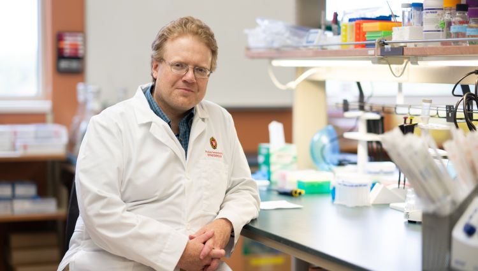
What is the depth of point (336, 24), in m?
2.82
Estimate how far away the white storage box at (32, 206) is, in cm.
396.7
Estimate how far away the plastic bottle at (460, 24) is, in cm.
209.8
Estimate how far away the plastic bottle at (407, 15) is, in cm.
229.9
